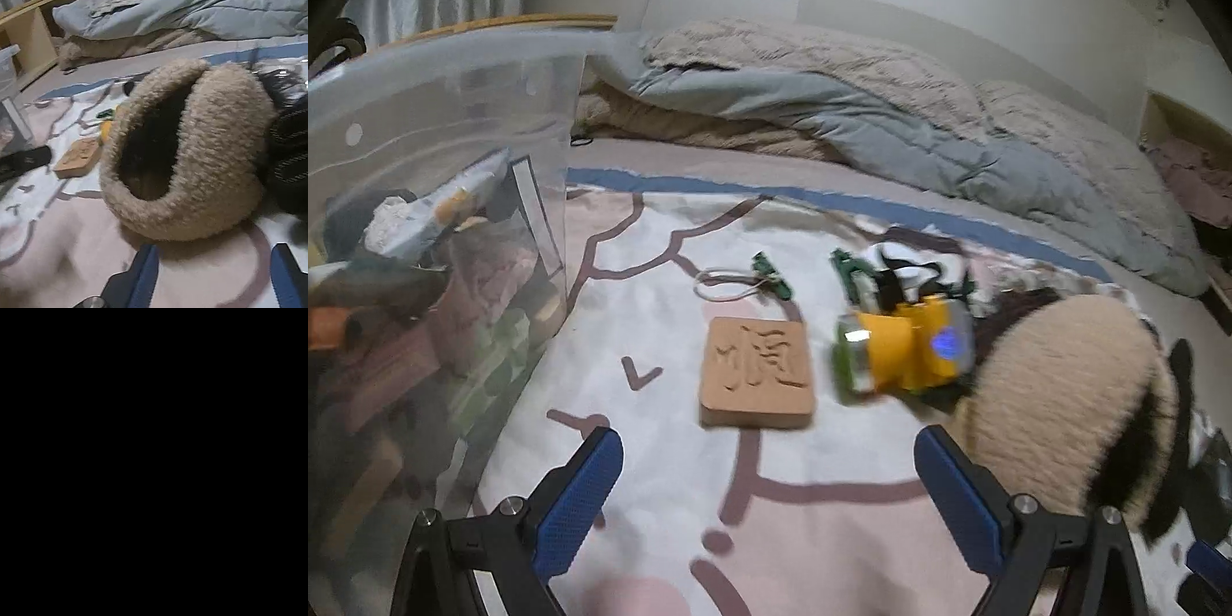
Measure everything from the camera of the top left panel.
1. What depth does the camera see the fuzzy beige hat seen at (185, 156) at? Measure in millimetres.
About 175 mm
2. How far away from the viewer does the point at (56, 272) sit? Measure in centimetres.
About 23.1 cm
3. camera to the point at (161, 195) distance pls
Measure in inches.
About 7.6 in
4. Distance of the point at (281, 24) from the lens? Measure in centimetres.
About 56.1 cm
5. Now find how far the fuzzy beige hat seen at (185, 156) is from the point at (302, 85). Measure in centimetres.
About 21.1 cm
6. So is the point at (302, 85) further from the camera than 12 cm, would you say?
Yes
